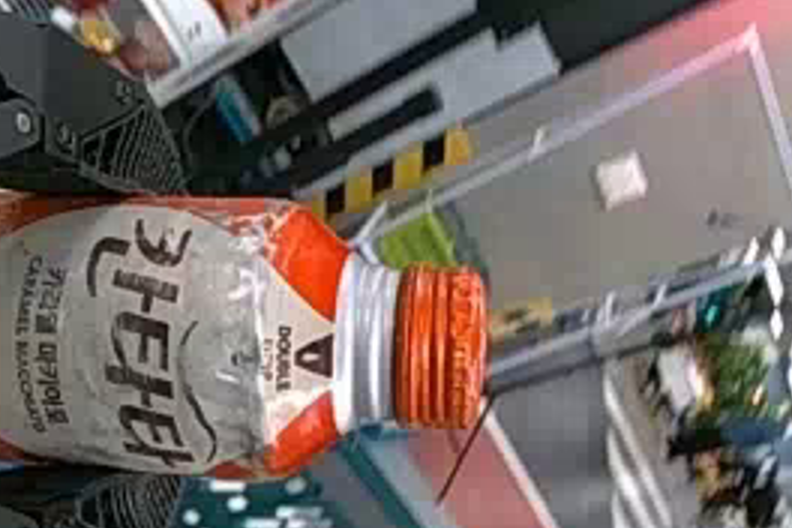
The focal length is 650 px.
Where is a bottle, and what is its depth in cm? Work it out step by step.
Pixel: (139, 334)
Edge pixels: (176, 473), (185, 200)
Apparent size = sqrt((185 - 176)^2 + (473 - 200)^2) = 273 px
True size: about 6.1 cm
Distance = focal length * true size / apparent size = 650 * 6.1 / 273 = 14.5 cm
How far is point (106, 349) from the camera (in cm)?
13.6
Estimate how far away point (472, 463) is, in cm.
346.1
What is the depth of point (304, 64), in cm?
205.0
